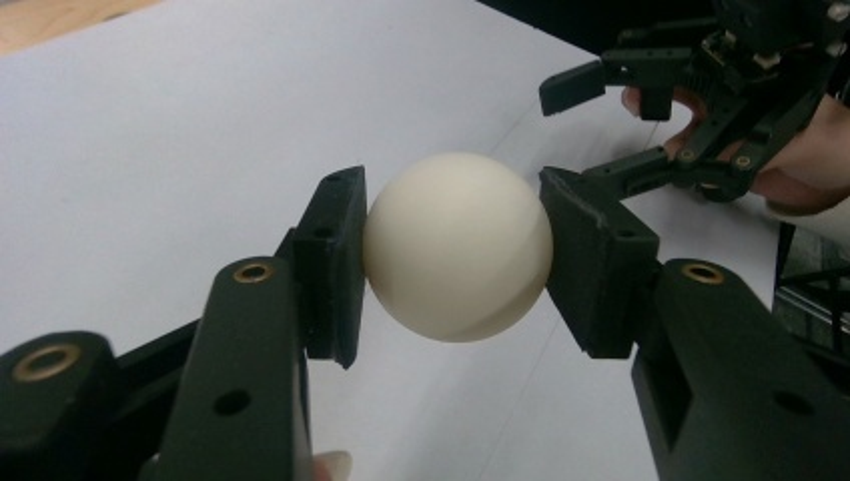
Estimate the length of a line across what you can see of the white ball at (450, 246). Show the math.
True span ≈ 4.4 cm
Edges: (365, 246), (552, 246)
Span in the image = 552 - 365 = 187 px
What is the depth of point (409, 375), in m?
0.206
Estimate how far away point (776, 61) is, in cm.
21.1
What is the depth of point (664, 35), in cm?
26.1
